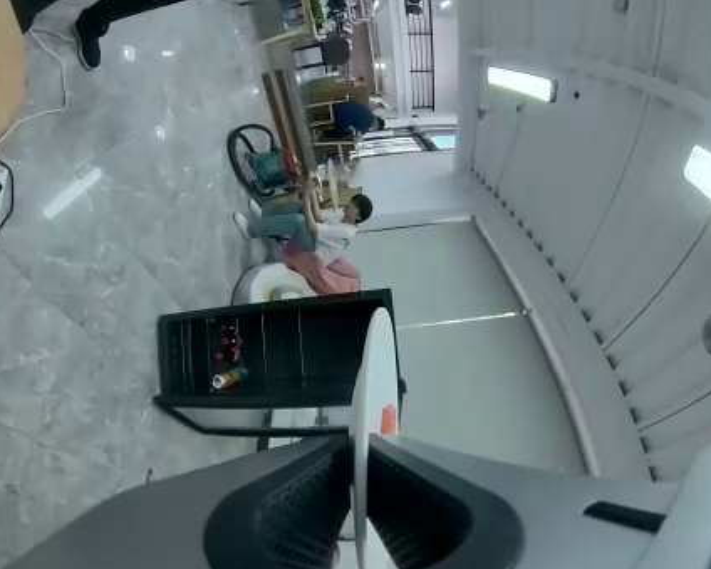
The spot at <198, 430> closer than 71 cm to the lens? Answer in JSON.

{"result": false}

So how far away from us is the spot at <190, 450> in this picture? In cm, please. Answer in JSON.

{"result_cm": 92}

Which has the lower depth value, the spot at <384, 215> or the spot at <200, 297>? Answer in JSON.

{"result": "spot at <200, 297>"}

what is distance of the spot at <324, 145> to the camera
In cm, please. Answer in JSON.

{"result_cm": 379}

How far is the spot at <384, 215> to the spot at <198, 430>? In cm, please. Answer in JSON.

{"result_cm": 302}

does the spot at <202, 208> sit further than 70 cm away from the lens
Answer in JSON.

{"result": true}

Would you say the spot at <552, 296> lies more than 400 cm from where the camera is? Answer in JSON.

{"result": false}

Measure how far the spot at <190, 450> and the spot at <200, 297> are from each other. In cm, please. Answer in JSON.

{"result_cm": 79}

